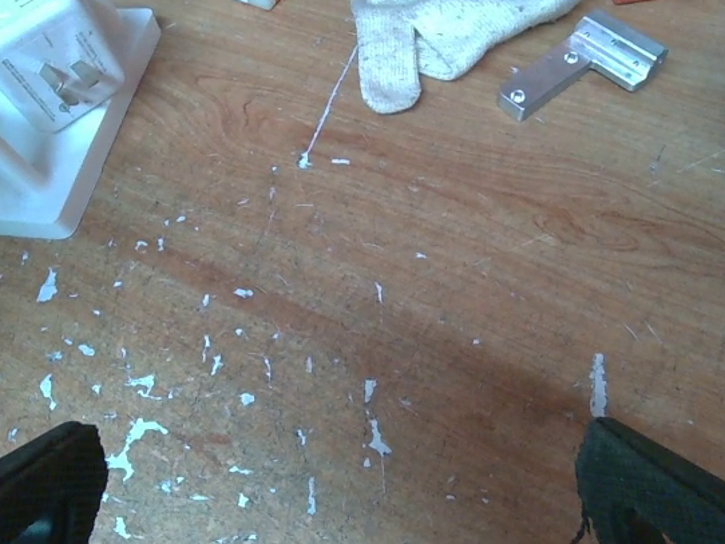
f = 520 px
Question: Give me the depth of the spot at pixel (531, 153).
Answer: 262 mm

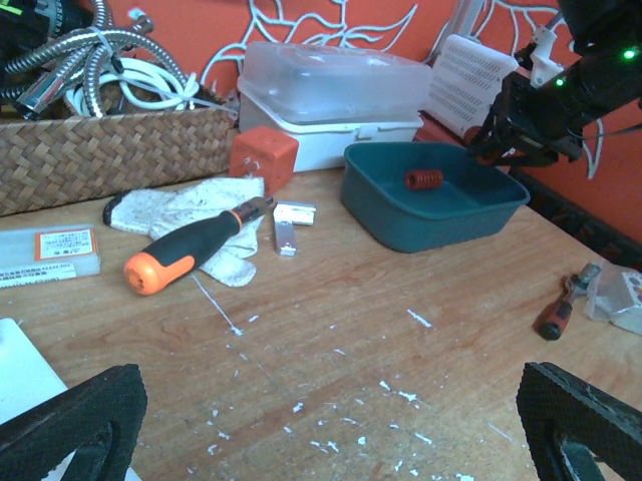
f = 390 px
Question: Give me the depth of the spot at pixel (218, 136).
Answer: 435 mm

